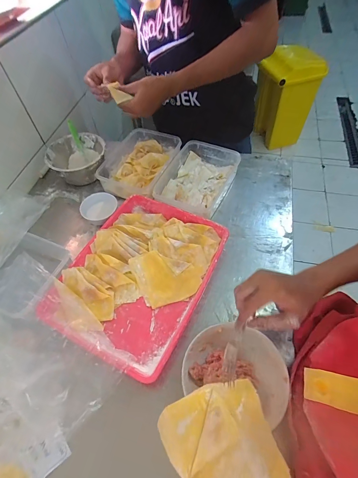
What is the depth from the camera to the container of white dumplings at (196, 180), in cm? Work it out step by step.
Edges: (209, 144), (184, 210)
Actual size across the line of sight ≈ 19.3 cm
Apparent size = √((209 − 184)² + (210 − 144)²) = 71 px
Focal length ≈ 270 px
Depth = focal length × actual size / apparent size = 270 × 19.3 / 71 = 73.4 cm
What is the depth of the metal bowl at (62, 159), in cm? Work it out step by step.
Edges: (44, 159), (104, 159)
Actual size across the line of sight ≈ 17.8 cm
Apparent size = 104 − 44 = 60 px
Depth = focal length × actual size / apparent size = 270 × 17.8 / 60 = 80.1 cm
